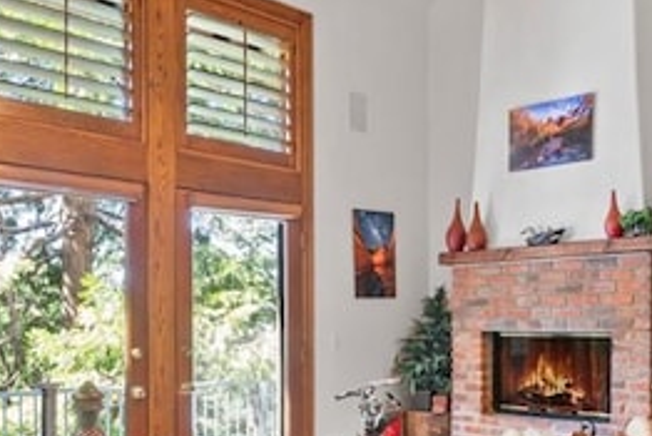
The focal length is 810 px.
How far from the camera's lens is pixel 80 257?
4415mm

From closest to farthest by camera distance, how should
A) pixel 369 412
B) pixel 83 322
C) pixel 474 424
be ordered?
pixel 369 412, pixel 83 322, pixel 474 424

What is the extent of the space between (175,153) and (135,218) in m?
0.46

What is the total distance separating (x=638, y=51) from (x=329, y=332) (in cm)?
264

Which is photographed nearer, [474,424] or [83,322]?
[83,322]

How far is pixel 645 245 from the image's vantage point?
4.47 meters

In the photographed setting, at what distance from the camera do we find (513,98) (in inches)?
216

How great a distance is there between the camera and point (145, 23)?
4.76 meters

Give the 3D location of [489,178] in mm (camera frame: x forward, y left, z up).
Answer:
(5574, -1136, 266)

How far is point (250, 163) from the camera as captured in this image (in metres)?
5.15

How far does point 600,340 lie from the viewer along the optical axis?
4830mm

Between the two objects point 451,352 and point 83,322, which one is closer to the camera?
point 83,322

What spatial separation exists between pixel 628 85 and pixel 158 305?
3.07 m

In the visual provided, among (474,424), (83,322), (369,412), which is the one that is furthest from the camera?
(474,424)

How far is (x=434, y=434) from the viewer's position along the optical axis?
5.57 metres

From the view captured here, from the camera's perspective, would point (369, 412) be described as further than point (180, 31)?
No

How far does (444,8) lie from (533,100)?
143cm

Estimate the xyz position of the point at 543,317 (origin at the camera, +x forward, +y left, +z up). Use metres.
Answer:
(5.00, -1.39, -0.63)

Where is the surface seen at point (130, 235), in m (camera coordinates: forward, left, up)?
(4.58, 1.06, -0.11)

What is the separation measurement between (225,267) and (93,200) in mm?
908

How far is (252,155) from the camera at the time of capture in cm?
518

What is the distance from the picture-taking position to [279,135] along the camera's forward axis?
539 centimetres

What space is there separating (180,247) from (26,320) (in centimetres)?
95
